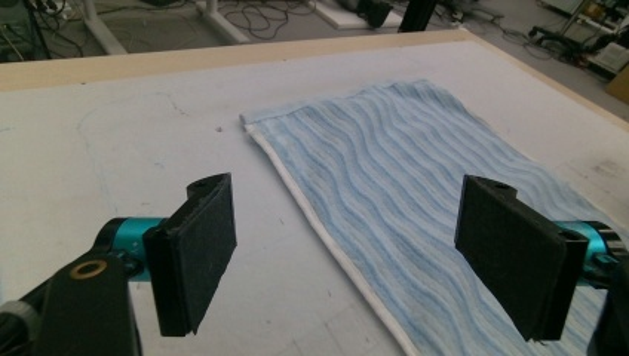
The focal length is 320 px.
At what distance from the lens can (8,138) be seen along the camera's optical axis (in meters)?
0.216

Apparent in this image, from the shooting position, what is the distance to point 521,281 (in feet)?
0.241

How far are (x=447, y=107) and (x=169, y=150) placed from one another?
1.006ft

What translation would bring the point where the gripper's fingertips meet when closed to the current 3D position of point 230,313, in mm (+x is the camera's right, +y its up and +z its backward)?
(-54, -64, -56)

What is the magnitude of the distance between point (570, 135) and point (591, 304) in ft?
0.851

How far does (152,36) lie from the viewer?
1.597m

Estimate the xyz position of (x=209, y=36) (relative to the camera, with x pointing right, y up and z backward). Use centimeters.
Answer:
(-56.5, 76.5, -172.9)

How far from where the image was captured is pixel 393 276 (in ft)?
0.678

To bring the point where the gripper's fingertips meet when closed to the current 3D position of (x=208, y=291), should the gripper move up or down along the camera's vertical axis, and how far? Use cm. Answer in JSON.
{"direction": "down", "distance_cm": 2.1}

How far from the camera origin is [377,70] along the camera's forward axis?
1.338 feet

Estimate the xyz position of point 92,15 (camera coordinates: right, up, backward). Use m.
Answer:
(-1.009, 0.739, -1.451)

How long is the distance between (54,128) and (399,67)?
37.8 cm

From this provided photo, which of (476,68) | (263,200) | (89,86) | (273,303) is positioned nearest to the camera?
(273,303)

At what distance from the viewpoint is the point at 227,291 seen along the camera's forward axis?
6.99 inches

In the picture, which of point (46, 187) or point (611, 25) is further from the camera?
point (611, 25)

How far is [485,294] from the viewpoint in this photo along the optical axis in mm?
212

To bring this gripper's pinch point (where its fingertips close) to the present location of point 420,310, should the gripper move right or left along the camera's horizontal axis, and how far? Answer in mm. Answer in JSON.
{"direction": "right", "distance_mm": 54}

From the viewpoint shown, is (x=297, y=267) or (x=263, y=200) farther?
(x=263, y=200)

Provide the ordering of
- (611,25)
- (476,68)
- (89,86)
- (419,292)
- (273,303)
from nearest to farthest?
(273,303)
(419,292)
(89,86)
(476,68)
(611,25)

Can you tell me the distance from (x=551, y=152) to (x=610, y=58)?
336.2 cm

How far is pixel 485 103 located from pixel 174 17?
188.4 cm

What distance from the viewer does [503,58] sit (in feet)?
1.805

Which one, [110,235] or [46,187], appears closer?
[110,235]

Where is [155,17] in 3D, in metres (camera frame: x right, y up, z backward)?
(-0.870, 0.878, -1.740)

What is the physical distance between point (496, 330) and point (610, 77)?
3.591m

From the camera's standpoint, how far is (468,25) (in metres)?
2.932

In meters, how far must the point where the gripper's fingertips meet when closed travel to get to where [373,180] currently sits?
0.157
